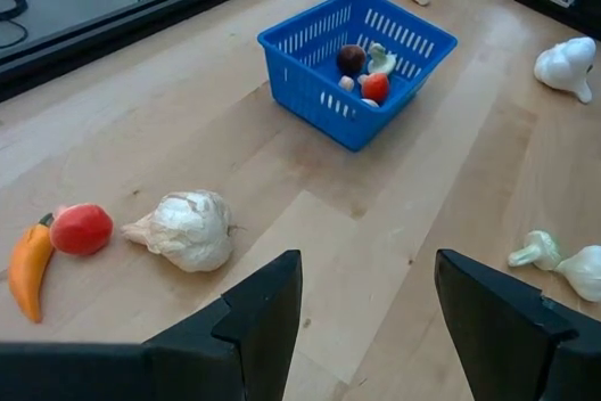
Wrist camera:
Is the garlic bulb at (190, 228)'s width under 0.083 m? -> yes
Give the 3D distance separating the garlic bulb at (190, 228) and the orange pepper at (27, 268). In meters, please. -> around 0.087 m
